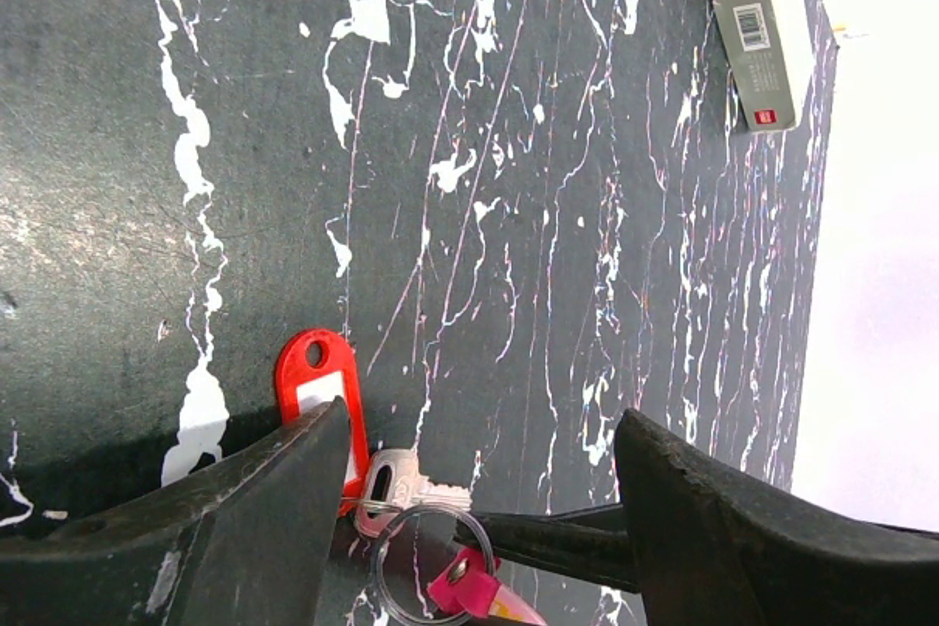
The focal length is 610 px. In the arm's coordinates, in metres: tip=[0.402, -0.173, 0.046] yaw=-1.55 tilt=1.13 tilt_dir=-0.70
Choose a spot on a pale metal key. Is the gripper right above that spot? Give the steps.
Pale metal key: pixel (406, 491)
Spot straight below the gripper: (386, 402)
Offset right in the picture ≈ 0.003 m
Offset up in the picture ≈ -0.025 m
Picture right, in the arm's axes = (cos(yaw), sin(yaw)) = (cos(-1.55), sin(-1.55)) = (0.021, -1.000)
Picture up, in the arm's axes = (-sin(yaw), cos(yaw)) = (1.000, 0.021)
Move = offset right × picture right + offset up × picture up = 0.003 × (0.021, -1.000) + (-0.025) × (1.000, 0.021) = (-0.025, -0.004) m
Goal = tip + move = (0.402, -0.173) + (-0.025, -0.004) = (0.377, -0.177) m
Length of the move = √((-0.025)² + (-0.004)²) = 0.025 m
Lined up (within 0.02 m)? 0.025 ≥ 0.02, so no
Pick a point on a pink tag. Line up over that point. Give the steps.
Pink tag: pixel (468, 591)
Spot straight below the gripper: (386, 402)
Offset right in the picture ≈ -0.007 m (as if seen from straight overhead; perspective puts the point's pixel right of the landing spot)
Offset up in the picture ≈ -0.041 m
Picture right, in the arm's axes = (cos(yaw), sin(yaw)) = (cos(-1.55), sin(-1.55)) = (0.021, -1.000)
Picture up, in the arm's axes = (-sin(yaw), cos(yaw)) = (1.000, 0.021)
Move = offset right × picture right + offset up × picture up = -0.007 × (0.021, -1.000) + (-0.041) × (1.000, 0.021) = (-0.041, 0.006) m
Goal = tip + move = (0.402, -0.173) + (-0.041, 0.006) = (0.361, -0.167) m
Length of the move = √((-0.041)² + 0.006²) = 0.041 m
Lined up to begin with (within 0.02 m)? 0.041 ≥ 0.02, so no
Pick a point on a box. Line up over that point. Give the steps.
Box: pixel (763, 45)
Spot straight below the gripper: (386, 402)
Offset right in the picture ≈ 0.284 m
Offset up in the picture ≈ 0.167 m
Picture right, in the arm's axes = (cos(yaw), sin(yaw)) = (cos(-1.55), sin(-1.55)) = (0.021, -1.000)
Picture up, in the arm's axes = (-sin(yaw), cos(yaw)) = (1.000, 0.021)
Move = offset right × picture right + offset up × picture up = 0.284 × (0.021, -1.000) + 0.167 × (1.000, 0.021) = (0.173, -0.280) m
Goal = tip + move = (0.402, -0.173) + (0.173, -0.280) = (0.575, -0.453) m
Length of the move = √(0.173² + (-0.280)²) = 0.329 m
Lined up to begin with (within 0.02 m)? 0.329 ≥ 0.02, so no
